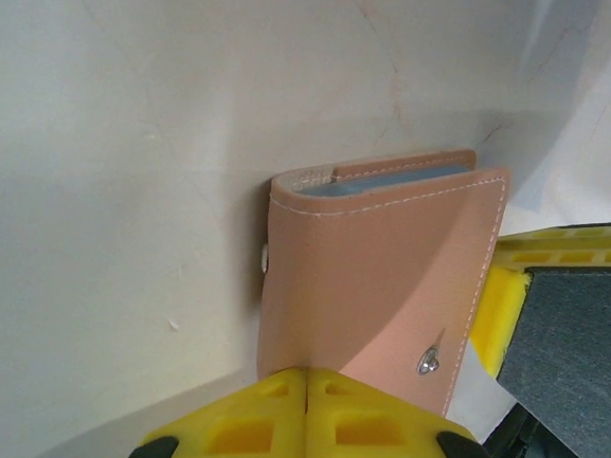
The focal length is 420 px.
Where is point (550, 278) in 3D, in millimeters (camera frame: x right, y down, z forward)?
(64, 13, 109)

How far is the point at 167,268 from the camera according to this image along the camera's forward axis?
72 millimetres

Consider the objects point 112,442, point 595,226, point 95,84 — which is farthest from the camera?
point 595,226

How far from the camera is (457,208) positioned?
103 mm

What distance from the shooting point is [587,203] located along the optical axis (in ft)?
0.93

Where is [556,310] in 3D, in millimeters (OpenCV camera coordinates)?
(66, 22, 110)

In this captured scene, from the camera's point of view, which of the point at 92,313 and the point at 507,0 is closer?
the point at 92,313

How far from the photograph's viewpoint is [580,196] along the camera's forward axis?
0.27m

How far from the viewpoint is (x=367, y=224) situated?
0.08 metres

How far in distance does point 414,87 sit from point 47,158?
0.08m

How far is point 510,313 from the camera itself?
118 millimetres

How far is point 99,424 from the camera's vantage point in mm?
72

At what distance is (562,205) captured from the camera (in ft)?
0.79

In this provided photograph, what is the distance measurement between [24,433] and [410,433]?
0.197 feet

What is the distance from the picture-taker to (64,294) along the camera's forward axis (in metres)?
0.06

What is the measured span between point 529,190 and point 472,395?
12.7 centimetres

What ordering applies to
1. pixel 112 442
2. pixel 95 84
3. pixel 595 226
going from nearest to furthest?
pixel 95 84 → pixel 112 442 → pixel 595 226

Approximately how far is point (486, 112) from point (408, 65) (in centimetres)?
5.0

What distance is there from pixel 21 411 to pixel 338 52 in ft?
0.27

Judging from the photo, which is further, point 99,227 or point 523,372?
point 523,372

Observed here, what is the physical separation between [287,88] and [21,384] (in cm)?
6.5

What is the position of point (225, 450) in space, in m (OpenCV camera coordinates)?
(-0.014, 0.037, 0.069)
